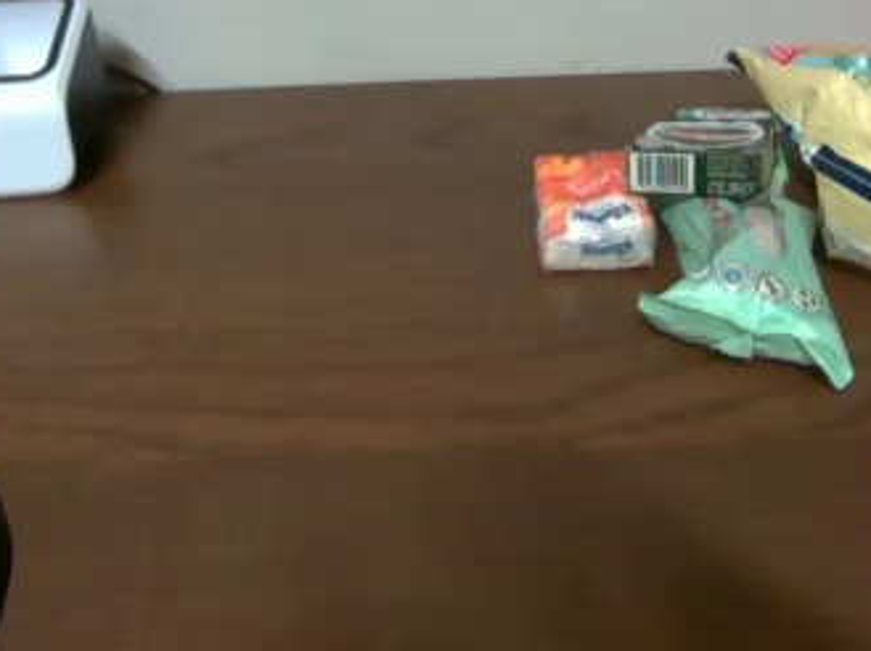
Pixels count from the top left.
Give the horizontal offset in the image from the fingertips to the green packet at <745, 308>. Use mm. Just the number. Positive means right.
125
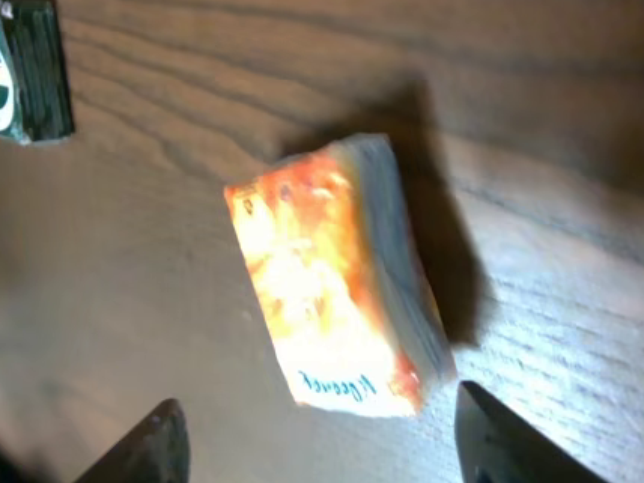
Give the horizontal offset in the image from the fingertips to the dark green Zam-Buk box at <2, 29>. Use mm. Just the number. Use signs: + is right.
-130
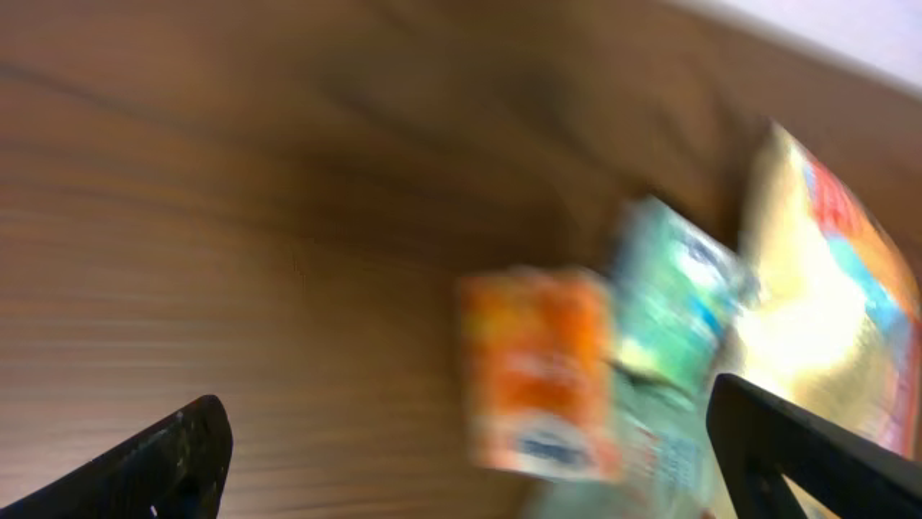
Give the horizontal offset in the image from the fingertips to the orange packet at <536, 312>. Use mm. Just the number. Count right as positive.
31
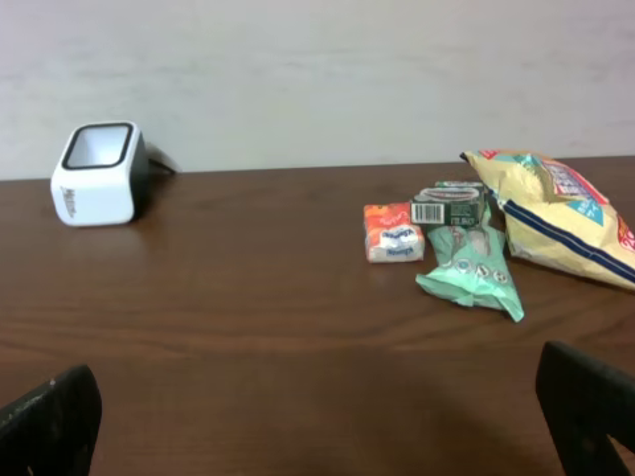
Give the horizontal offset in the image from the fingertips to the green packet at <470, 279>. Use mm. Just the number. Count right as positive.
128
